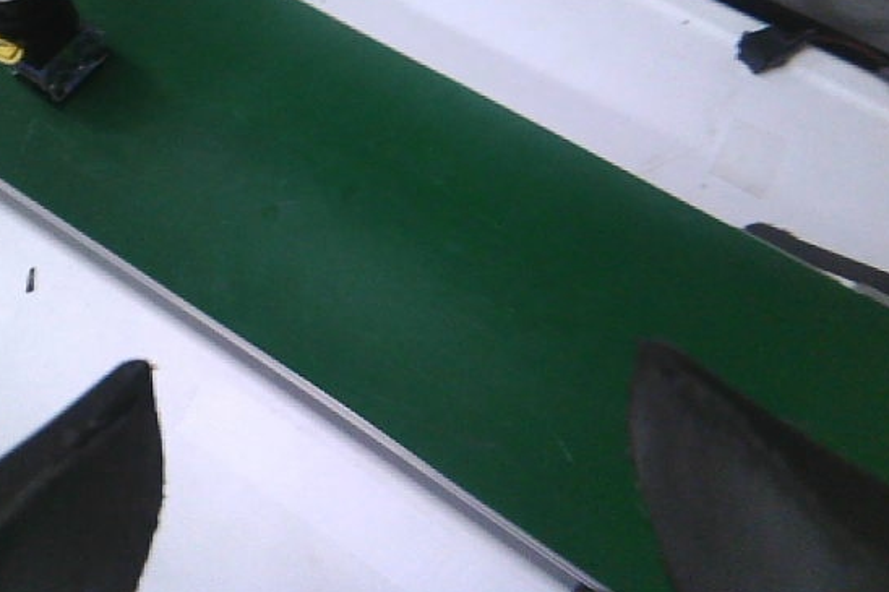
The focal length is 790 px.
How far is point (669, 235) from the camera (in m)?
0.32
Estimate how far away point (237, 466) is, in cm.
35.3
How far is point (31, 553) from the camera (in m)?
0.08
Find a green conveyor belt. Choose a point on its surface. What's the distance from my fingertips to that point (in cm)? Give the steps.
Where the fingertips would meet: pixel (401, 411), depth: about 11.7 cm
Green conveyor belt: pixel (443, 261), depth: about 32.0 cm
Ahead = object depth - fingertip depth = 32.0 - 11.7 = 20.3 cm
Right of the fingertips: about 1.8 cm
Down from the fingertips: about -0.5 cm
Total distance = sqrt(ahead^2 + right^2 + down^2) = sqrt(20.3^2 + 1.8^2 + (-0.5)^2) = 20.4 cm
